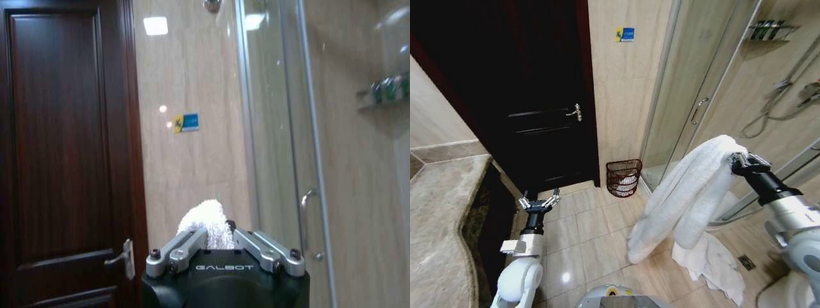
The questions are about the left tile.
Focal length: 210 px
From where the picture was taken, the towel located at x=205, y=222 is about 181 millimeters away.
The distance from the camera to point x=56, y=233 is 1015 millimeters.
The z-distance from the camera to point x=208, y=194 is 1026 millimeters.
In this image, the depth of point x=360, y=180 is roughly 1151 millimeters.
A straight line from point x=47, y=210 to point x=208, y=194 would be 793 millimeters long.
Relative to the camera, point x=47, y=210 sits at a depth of 1015 millimeters.
